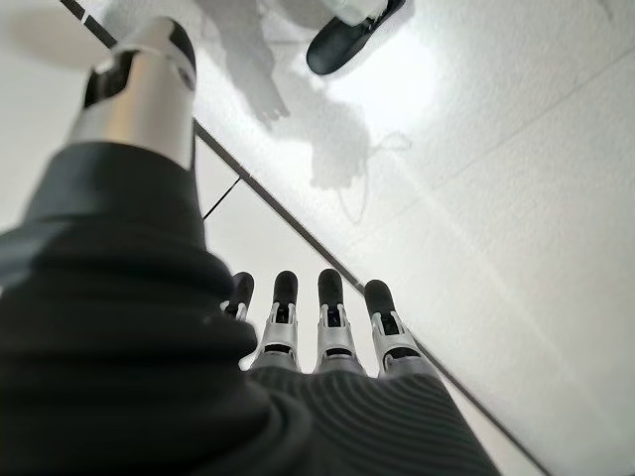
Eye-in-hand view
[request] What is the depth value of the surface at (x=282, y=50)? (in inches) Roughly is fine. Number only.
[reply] 21
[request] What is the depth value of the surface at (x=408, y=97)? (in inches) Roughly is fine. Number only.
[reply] 22
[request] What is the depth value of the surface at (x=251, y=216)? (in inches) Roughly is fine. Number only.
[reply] 19
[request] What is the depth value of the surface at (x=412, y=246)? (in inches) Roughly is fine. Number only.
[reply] 26
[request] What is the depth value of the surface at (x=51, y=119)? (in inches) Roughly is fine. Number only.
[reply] 13
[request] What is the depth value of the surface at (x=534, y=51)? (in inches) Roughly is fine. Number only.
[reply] 21
